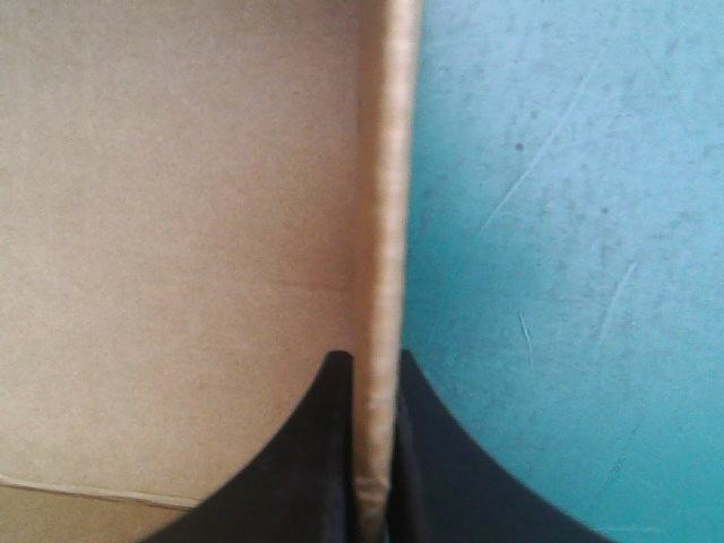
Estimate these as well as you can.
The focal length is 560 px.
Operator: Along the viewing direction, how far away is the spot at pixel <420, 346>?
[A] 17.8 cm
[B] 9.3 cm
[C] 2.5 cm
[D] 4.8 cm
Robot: [A] 17.8 cm
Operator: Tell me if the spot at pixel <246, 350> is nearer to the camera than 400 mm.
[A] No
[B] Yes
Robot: [B] Yes
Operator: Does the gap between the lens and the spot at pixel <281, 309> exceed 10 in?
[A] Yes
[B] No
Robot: [B] No
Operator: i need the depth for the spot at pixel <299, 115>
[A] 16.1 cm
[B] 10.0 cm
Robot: [A] 16.1 cm
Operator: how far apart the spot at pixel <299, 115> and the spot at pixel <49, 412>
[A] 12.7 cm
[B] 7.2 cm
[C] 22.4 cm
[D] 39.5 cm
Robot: [A] 12.7 cm
